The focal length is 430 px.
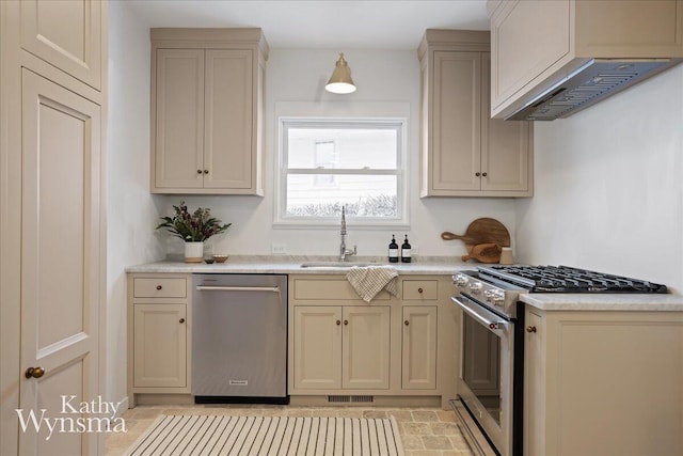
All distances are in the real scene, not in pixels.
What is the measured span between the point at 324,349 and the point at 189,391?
0.95 m

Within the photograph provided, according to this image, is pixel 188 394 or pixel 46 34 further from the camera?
pixel 188 394

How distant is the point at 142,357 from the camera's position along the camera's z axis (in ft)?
9.38

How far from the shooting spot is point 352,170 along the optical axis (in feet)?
11.7

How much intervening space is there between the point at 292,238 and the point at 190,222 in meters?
0.80

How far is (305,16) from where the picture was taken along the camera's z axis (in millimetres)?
2967

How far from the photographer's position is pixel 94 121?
1.43 metres

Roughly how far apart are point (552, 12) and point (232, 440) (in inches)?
107

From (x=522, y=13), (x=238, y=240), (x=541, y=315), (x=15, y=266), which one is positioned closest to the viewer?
(x=15, y=266)

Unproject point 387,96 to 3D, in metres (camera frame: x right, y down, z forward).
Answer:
(0.38, -1.06, 3.48)

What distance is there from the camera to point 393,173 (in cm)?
357

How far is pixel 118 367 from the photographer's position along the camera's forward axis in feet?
9.04

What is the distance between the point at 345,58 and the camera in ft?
11.4

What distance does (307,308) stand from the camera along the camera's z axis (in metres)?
2.88

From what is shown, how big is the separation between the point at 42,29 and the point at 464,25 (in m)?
2.72

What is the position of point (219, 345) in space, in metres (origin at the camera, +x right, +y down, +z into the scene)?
(-0.81, 0.78, 2.86)

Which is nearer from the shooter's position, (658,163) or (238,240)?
(658,163)

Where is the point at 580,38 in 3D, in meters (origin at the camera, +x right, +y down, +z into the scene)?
(0.97, -0.77, 1.76)

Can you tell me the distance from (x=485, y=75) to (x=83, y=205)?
2817 mm

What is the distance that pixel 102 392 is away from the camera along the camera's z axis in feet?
4.93

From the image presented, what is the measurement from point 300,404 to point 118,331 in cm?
127

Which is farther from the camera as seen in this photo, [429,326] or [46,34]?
[429,326]

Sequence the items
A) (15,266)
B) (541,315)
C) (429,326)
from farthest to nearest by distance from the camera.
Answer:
(429,326) > (541,315) > (15,266)
